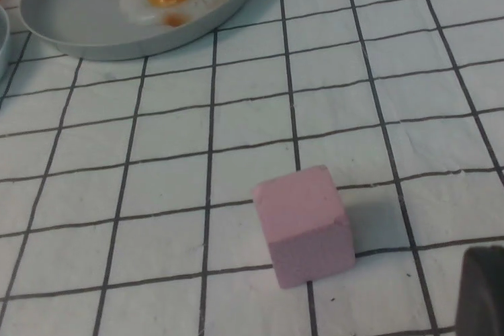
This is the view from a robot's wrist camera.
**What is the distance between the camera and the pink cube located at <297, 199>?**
Estimated at 25.5 cm.

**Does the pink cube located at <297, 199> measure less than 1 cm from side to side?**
no

